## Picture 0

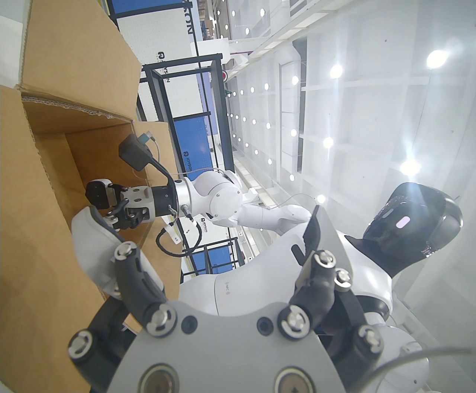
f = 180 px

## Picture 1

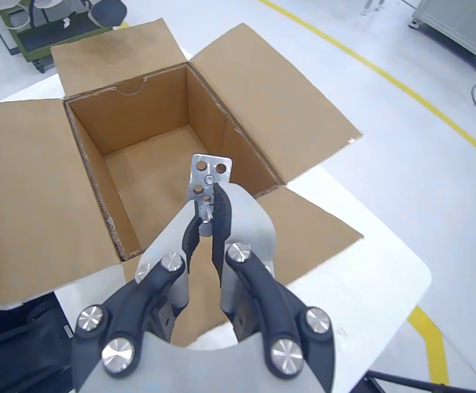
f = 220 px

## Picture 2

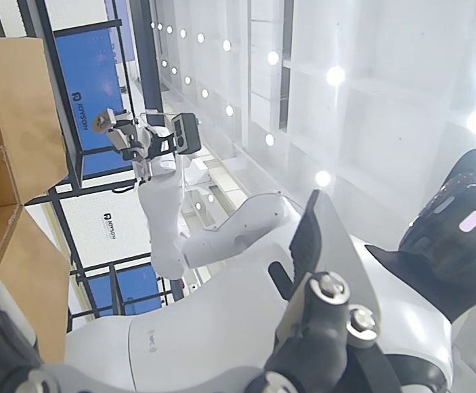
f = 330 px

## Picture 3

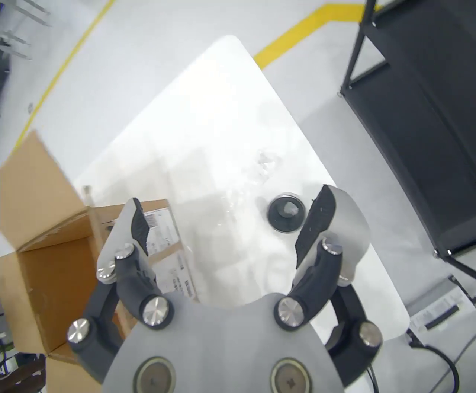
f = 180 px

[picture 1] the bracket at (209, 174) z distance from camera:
0.14 m
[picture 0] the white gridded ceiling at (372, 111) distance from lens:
3.93 m
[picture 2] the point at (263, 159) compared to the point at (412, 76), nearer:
the point at (412, 76)
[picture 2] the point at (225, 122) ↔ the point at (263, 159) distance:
1.44 m
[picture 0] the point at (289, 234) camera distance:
0.55 m
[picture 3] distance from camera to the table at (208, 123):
0.35 m
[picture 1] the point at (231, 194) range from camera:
0.12 m
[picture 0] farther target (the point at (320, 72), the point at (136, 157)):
the point at (320, 72)
